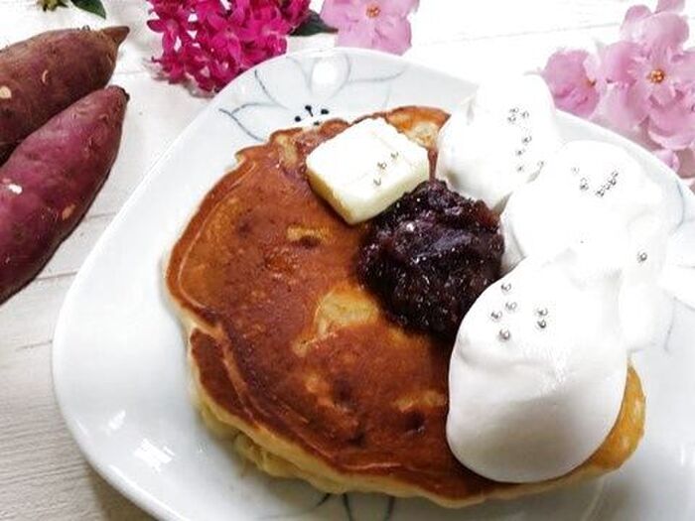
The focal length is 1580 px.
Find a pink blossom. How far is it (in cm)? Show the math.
Pixel: (573, 81)
Opposite edges: (561, 51), (587, 116)
Size in pixels = √((587 - 561)² + (116 - 51)²) = 70 px
Real size ≈ 2.5 cm
Depth = focal length × real size / size in pixels = 1580 × 2.5 / 70 = 56.4 cm
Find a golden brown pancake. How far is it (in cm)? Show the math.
Pixel: (325, 337)
Opposite edges: (202, 202), (476, 500)
Size in pixels = √((476 - 202)² + (500 - 202)²) = 405 px
Real size ≈ 11.0 cm
Depth = focal length × real size / size in pixels = 1580 × 11.0 / 405 = 42.9 cm
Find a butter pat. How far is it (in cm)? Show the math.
Pixel: (366, 169)
Opposite edges: (311, 185), (426, 152)
Size in pixels = √((426 - 311)² + (185 - 152)²) = 120 px
Real size ≈ 3.5 cm
Depth = focal length × real size / size in pixels = 1580 × 3.5 / 120 = 46.1 cm
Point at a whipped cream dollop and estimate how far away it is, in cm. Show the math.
Pixel: (538, 369)
Opposite edges: (494, 478), (588, 248)
Size in pixels = √((588 - 494)² + (478 - 248)²) = 248 px
Real size ≈ 6.3 cm
Depth = focal length × real size / size in pixels = 1580 × 6.3 / 248 = 40.1 cm
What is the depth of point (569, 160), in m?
0.442
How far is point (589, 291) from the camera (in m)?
0.405
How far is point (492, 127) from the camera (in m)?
0.452
